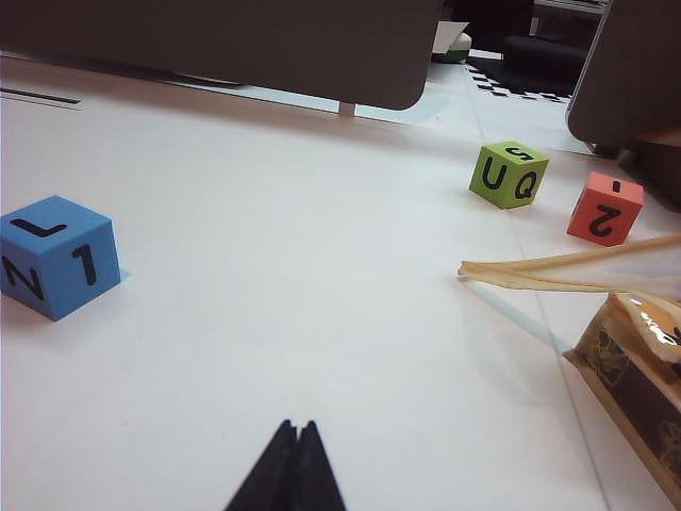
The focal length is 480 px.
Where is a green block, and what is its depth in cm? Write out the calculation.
Location: (509, 174)
Edges: (476, 163), (539, 186)
Apparent size = √((539 - 476)² + (186 - 163)²) = 67 px
Real size ≈ 7.1 cm
Distance from the camera = focal length × real size / apparent size = 480 × 7.1 / 67 = 50.9 cm
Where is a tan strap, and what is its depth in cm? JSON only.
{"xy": [511, 274], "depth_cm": 39.0}
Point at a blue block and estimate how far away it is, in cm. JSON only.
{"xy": [54, 256], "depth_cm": 27.9}
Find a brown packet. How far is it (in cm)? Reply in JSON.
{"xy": [638, 363], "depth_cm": 27.2}
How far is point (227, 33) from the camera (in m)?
0.65
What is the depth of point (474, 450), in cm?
26.1
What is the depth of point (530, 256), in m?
0.44
